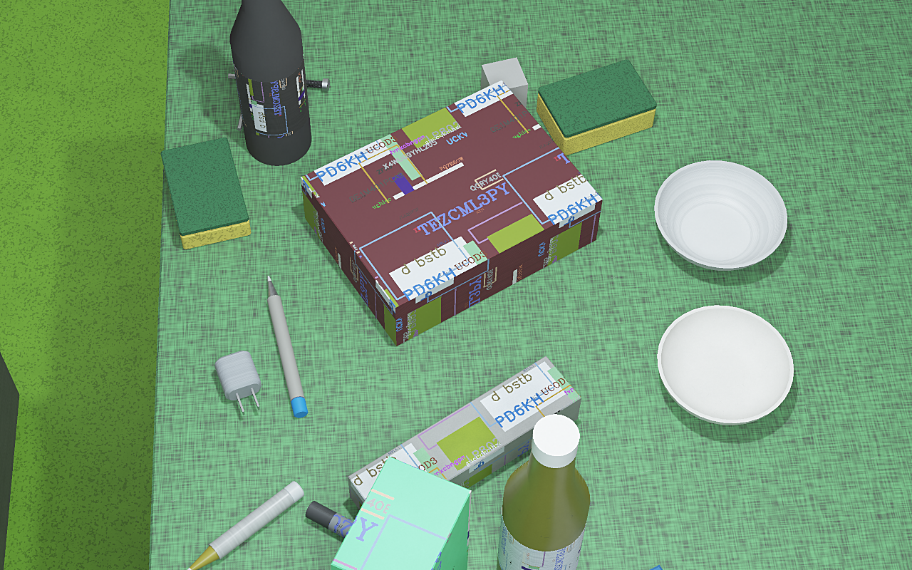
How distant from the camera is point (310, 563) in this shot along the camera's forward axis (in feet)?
3.895

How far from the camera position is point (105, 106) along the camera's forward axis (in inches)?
97.96

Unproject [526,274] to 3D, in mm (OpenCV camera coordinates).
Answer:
(60, -9, 1329)

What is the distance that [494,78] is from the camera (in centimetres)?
141.2

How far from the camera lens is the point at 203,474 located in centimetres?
122.7

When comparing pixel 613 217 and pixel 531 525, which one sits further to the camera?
pixel 613 217

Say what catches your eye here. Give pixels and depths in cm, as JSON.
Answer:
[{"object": "bowl", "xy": [724, 365], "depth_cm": 128.4}, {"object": "sponge", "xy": [596, 107], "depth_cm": 139.6}]

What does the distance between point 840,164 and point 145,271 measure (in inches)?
48.17

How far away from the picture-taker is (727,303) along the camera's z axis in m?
1.322

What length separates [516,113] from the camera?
1.353 meters

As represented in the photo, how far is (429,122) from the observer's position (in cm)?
134.6

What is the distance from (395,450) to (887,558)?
1.277 feet

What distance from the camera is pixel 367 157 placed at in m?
1.324

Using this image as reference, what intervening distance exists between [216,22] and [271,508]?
1.718 feet

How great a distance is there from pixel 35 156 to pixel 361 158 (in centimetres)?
125.4

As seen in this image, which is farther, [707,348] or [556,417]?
[707,348]

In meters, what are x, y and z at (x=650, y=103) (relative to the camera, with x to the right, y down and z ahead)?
(0.176, -0.164, 1.399)

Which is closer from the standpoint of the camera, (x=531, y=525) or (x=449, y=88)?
(x=531, y=525)
